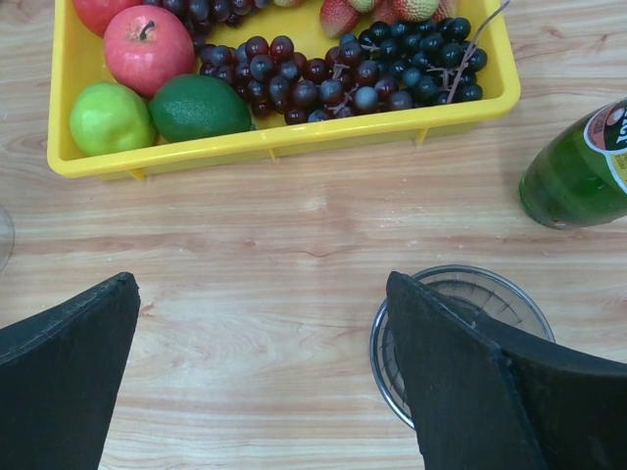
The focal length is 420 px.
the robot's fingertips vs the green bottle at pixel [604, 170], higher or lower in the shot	Lower
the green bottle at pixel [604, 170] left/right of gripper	Right
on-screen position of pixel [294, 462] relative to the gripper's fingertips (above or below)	Below
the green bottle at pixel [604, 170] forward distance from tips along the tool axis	4.0 in
